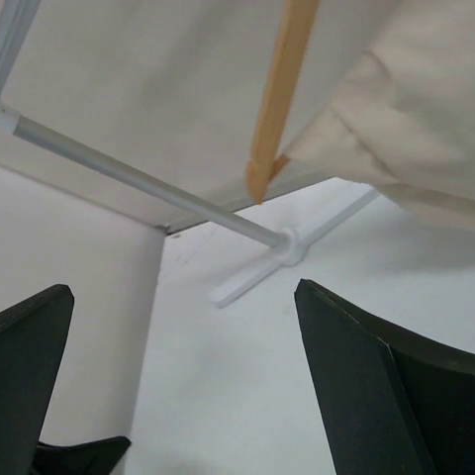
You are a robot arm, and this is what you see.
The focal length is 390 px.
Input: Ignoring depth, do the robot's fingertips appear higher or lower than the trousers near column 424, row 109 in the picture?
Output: lower
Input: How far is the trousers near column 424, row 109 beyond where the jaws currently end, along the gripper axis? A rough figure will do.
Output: about 17 cm
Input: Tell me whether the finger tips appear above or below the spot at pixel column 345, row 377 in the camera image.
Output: above
